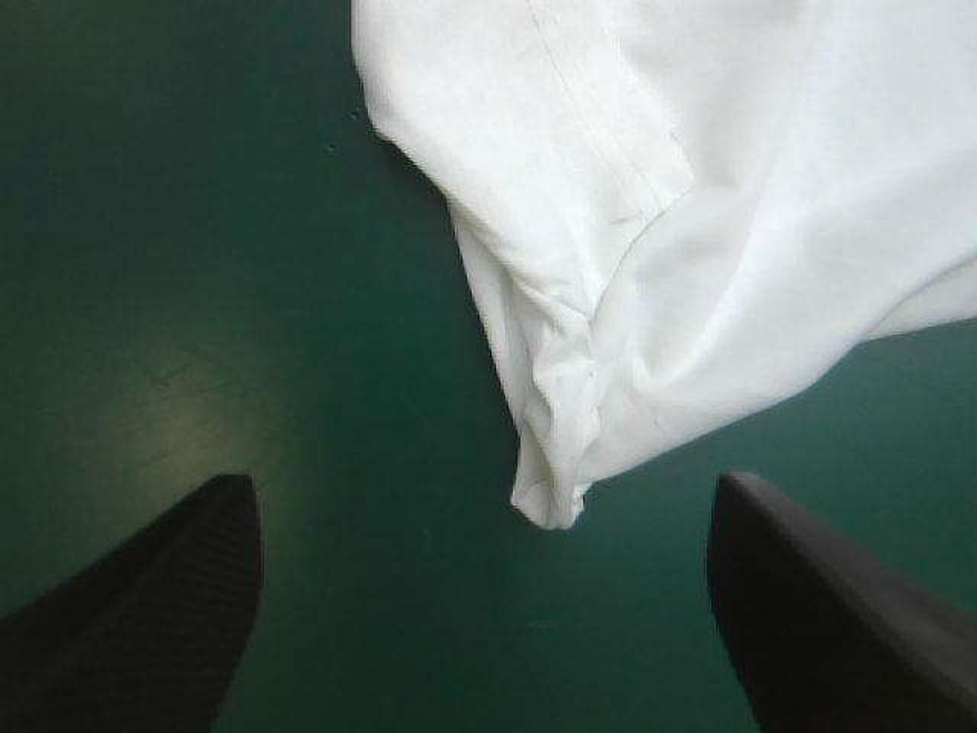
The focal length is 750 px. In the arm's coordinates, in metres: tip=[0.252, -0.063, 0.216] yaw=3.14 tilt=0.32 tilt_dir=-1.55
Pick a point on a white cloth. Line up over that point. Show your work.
White cloth: at (707, 194)
Going straight down, the gripper lands at: (490, 399)
Offset right in the picture ~ 0.076 m
Offset up in the picture ~ 0.067 m
Picture right, in the arm's axes = (cos(yaw), sin(yaw)) = (cos(3.14), sin(3.14)) = (-1.000, 0.002)
Picture up, in the arm's axes = (-sin(yaw), cos(yaw)) = (-0.002, -1.000)
Move = offset right * picture right + offset up * picture up = 0.076 * (-1.000, 0.002) + 0.067 * (-0.002, -1.000) = (-0.076, -0.067) m
Target = tip + move = (0.252, -0.063) + (-0.076, -0.067) = (0.176, -0.130) m
Length of the move = sqrt((-0.076)**2 + (-0.067)**2) = 0.101 m
Lined up to begin with (within 0.02 m)? 0.101 >= 0.02, so no
